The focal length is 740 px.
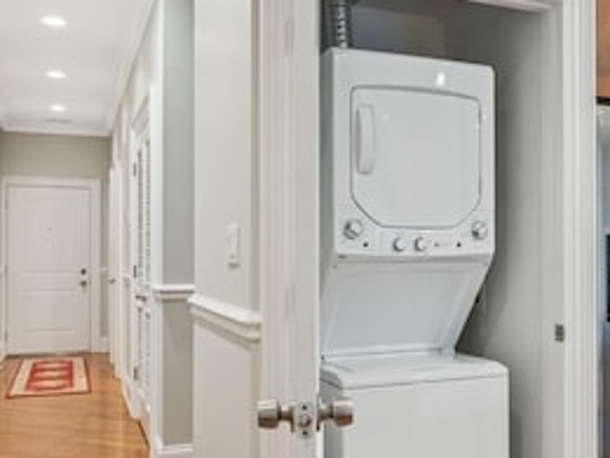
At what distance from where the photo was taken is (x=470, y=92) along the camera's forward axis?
250 centimetres

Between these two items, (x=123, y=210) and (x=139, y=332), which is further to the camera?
(x=123, y=210)

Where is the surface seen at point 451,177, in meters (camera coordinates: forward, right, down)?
(2.45, 0.50, -0.17)

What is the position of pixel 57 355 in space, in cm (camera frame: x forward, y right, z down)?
(917, -284, 150)

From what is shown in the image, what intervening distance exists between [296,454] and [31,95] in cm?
686

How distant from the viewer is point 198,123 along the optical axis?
3.00 m

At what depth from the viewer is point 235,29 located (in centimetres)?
231

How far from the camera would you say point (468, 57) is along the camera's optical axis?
299 cm

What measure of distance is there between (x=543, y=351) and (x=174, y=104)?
2.44 meters

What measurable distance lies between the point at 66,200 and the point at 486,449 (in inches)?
305

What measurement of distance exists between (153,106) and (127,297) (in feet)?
7.94

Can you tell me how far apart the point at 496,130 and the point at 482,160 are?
351mm

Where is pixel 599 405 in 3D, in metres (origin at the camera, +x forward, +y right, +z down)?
(2.45, 1.03, 0.62)

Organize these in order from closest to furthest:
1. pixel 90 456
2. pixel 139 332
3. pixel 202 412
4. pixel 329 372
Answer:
1. pixel 329 372
2. pixel 202 412
3. pixel 90 456
4. pixel 139 332

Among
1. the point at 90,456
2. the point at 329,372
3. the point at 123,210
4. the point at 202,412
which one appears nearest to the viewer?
the point at 329,372

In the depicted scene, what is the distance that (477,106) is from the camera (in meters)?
2.50

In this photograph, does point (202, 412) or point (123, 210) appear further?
point (123, 210)

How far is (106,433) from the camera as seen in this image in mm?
5066

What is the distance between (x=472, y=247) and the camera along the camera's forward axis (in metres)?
2.45

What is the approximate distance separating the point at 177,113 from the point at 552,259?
234 centimetres

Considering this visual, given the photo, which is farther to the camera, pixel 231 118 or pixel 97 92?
pixel 97 92

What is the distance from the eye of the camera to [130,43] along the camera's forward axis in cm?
547

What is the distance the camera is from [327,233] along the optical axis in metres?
2.34
